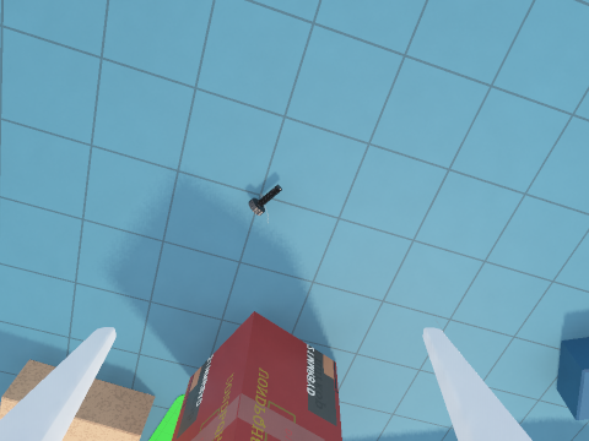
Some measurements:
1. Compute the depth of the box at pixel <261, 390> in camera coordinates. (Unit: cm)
23.3 cm
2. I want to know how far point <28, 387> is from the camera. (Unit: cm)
28.5 cm
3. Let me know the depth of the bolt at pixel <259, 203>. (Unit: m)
0.239 m
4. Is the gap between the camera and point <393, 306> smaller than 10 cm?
No
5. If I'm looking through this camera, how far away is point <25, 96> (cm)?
22.3 cm
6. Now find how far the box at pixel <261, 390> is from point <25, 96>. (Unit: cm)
18.6 cm
